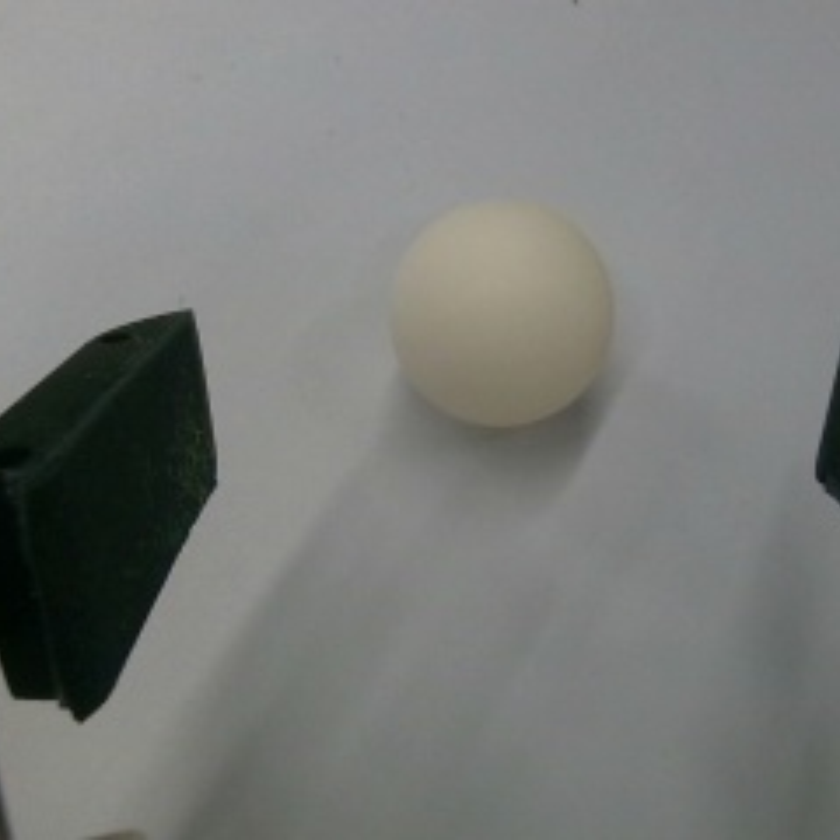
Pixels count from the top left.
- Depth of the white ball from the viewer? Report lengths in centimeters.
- 11.8 centimeters
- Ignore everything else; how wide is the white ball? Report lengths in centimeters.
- 3.6 centimeters
